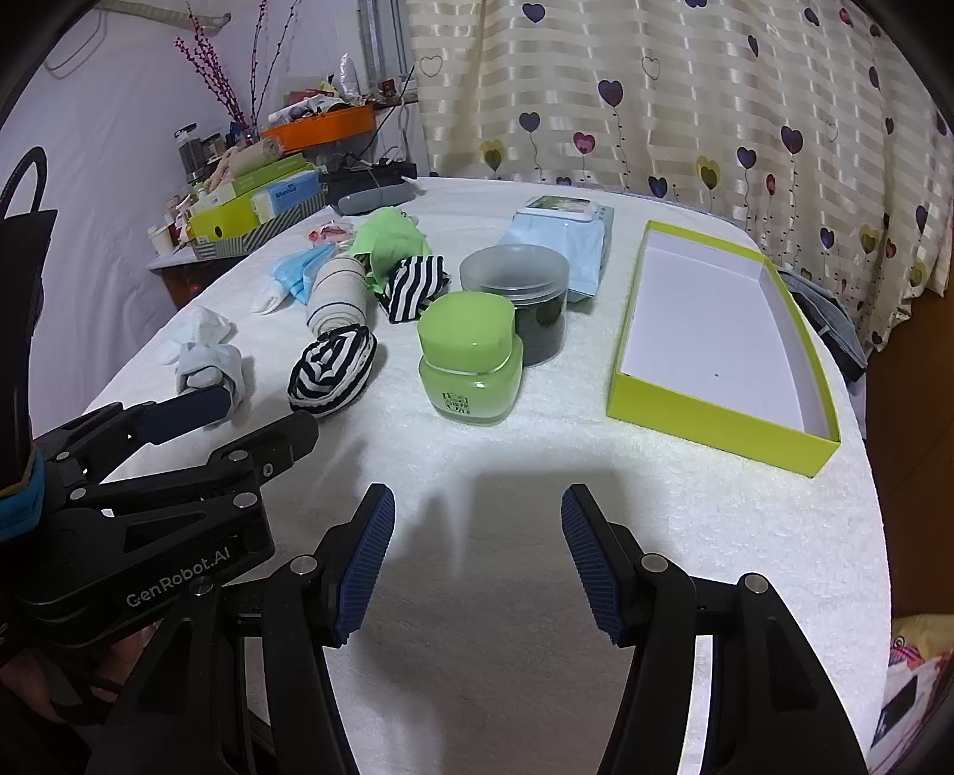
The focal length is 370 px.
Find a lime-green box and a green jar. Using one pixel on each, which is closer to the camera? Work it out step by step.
Lime-green box: at (716, 359), depth ≈ 22.8 cm
Green jar: at (471, 364), depth ≈ 17.6 cm
Comparison: 17.6 < 22.8
Answer: green jar
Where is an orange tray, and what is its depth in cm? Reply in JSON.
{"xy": [329, 127], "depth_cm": 63.9}
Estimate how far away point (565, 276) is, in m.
0.209
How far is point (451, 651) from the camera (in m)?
0.126
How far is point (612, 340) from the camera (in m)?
0.253
